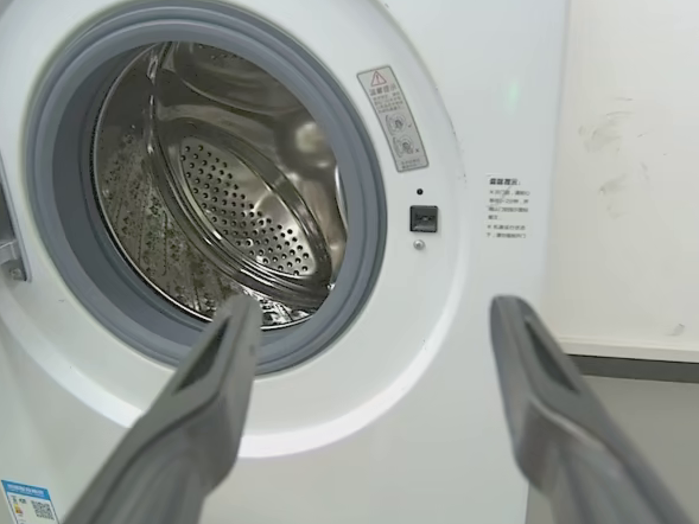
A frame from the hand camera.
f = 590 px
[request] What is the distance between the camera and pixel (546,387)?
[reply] about 0.084 m
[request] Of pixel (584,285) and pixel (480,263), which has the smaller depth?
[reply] pixel (480,263)
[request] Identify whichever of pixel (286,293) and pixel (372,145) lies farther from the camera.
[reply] pixel (286,293)
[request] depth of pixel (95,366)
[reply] about 0.617 m
